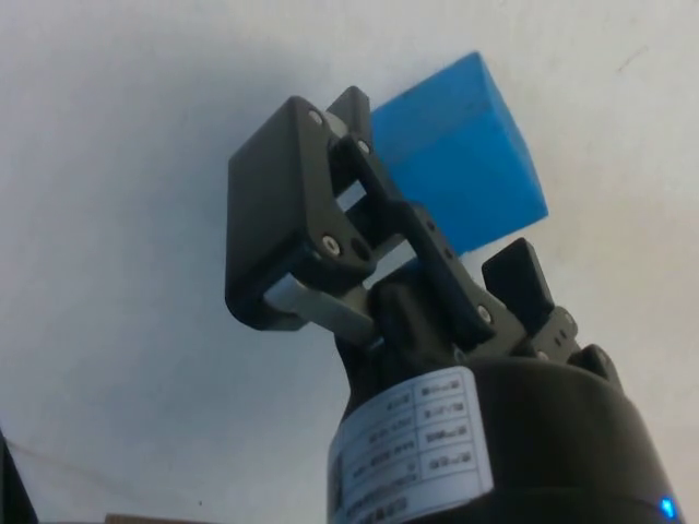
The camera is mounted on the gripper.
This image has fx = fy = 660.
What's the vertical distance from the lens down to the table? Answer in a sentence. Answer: It's 10.0 inches up.
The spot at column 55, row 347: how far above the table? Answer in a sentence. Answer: Its height is 0.0 inches.
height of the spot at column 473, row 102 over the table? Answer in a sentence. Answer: Its height is 1.6 inches.
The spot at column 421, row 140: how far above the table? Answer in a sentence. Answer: Its height is 1.8 inches.
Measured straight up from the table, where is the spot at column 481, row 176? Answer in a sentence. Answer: Its height is 2.1 inches.
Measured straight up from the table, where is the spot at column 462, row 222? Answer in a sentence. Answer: It's 2.1 inches up.
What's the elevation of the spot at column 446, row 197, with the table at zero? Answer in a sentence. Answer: Its height is 2.1 inches.
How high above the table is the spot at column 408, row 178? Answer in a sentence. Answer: It's 2.1 inches up.
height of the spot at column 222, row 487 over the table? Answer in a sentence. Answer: Its height is 0.0 inches.
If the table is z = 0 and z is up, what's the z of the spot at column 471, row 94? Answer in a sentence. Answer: It's 1.3 inches up.
